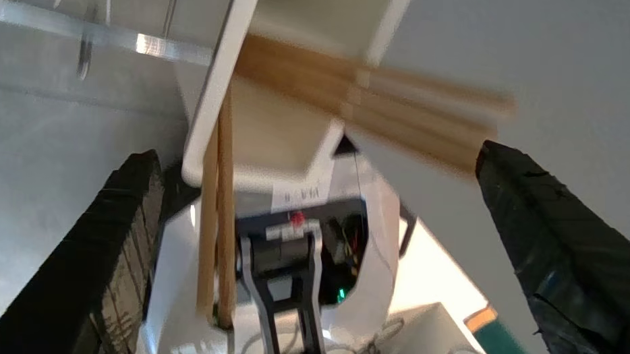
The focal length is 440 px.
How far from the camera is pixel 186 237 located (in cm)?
69.6

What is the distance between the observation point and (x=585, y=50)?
23.6 centimetres

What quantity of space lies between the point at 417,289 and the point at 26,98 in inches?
49.03

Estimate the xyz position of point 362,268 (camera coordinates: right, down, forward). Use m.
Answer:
(0.095, 0.185, 0.901)

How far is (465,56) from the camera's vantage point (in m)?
0.303

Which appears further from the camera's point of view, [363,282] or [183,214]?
[363,282]

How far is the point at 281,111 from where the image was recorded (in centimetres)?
26.0

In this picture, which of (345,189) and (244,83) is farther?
(345,189)

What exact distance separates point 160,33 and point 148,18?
3.1 centimetres

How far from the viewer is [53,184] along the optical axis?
814 millimetres

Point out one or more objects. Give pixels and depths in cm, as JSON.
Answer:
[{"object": "chopsticks", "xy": [390, 110], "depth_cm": 20.8}, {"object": "box", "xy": [322, 9], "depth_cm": 23.3}]

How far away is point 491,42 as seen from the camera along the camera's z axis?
0.286m

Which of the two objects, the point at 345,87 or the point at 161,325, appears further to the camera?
the point at 161,325

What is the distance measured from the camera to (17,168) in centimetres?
76.9

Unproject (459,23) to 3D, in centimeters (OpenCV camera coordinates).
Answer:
(9.8, -10.5, 30.9)

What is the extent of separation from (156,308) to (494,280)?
2.232ft

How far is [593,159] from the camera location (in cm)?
22.7

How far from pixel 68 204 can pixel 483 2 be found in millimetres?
842
